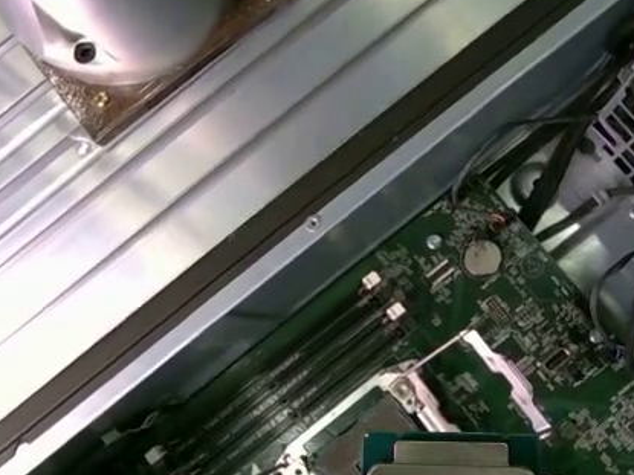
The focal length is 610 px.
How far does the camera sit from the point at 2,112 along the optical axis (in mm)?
415

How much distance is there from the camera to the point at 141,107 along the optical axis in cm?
38.9

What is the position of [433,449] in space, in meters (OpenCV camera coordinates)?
(0.029, 0.053, 0.145)

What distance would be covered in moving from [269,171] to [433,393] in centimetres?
16.5

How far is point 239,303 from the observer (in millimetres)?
190

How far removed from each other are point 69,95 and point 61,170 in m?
0.047

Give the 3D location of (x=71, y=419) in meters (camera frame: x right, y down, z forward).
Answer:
(-0.076, 0.057, 0.194)

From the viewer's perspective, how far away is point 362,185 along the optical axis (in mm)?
188

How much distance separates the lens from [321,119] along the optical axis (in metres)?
0.377

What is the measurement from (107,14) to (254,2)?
0.090 metres

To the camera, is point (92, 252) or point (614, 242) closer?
point (614, 242)

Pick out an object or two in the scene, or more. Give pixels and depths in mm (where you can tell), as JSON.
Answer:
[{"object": "coin battery", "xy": [481, 258], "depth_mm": 318}, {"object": "cpu cover", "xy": [488, 378]}, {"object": "socket", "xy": [355, 448]}]

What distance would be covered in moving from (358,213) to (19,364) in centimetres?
28.7

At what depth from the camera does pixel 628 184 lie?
0.325 m

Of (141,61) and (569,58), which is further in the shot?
(141,61)

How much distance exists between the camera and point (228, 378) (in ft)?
1.106

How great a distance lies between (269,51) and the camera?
389 millimetres

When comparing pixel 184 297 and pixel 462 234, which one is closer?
pixel 184 297
